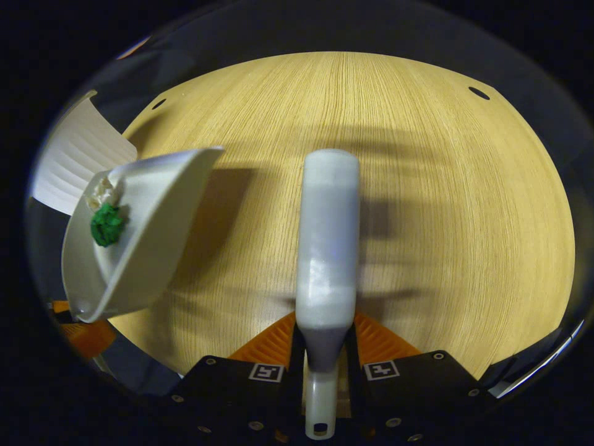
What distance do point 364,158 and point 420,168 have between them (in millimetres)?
53

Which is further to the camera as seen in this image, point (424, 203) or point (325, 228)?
point (424, 203)

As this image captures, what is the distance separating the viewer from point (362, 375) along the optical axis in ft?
0.170

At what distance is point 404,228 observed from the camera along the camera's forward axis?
135 mm

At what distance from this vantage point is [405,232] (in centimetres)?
13.4

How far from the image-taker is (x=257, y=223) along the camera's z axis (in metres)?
0.164

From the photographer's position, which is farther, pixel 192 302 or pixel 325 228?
pixel 192 302

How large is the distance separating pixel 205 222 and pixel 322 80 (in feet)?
0.862

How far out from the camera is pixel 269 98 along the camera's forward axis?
0.215 meters

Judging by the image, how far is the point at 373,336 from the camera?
8.4cm

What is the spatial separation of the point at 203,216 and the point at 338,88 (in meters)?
0.241

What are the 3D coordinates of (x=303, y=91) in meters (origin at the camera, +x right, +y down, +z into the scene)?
(0.003, -0.196, 0.208)

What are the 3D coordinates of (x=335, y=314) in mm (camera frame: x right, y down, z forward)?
(19, 53, 89)

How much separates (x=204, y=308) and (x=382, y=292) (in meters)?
0.155

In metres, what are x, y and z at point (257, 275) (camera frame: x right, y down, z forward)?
(-0.032, 0.048, 0.152)

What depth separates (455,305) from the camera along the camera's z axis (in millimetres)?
107

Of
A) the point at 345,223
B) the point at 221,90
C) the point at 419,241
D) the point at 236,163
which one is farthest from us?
the point at 221,90

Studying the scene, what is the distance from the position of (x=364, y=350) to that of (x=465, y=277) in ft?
0.375

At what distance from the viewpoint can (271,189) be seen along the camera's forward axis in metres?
0.169

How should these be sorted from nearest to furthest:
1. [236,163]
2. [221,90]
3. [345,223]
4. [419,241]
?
1. [345,223]
2. [419,241]
3. [236,163]
4. [221,90]

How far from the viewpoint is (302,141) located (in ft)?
0.585

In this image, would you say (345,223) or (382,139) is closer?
(345,223)

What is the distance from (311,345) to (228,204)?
14.6cm
